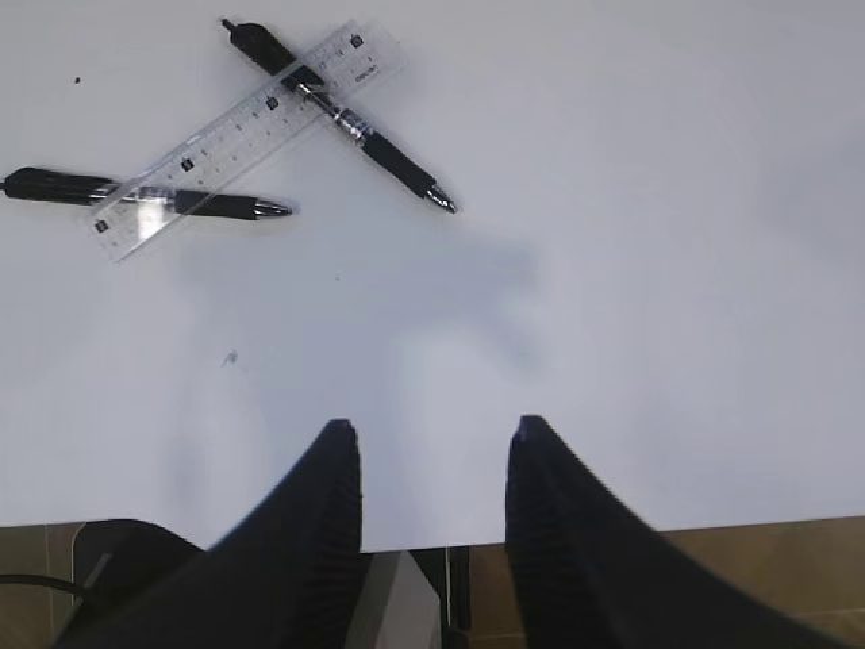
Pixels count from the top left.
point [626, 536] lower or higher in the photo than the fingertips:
lower
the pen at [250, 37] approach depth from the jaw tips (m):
0.24
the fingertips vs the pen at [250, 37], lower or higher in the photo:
lower
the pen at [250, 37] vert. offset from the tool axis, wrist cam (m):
up by 0.06
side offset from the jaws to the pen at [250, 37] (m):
left by 0.08
